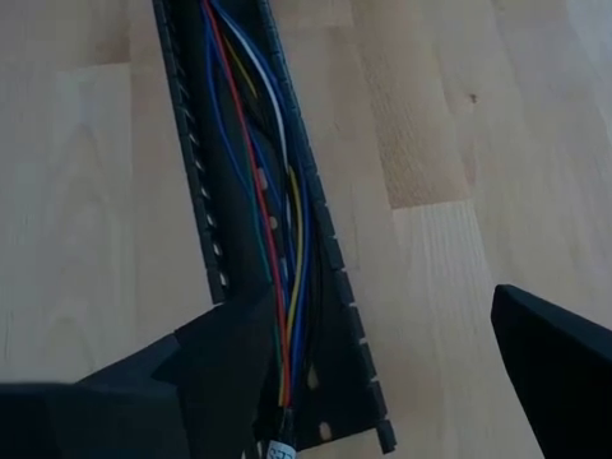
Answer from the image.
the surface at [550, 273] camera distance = 20 centimetres.
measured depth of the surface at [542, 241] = 21 centimetres.
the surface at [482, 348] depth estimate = 19 centimetres.
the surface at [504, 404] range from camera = 19 centimetres.
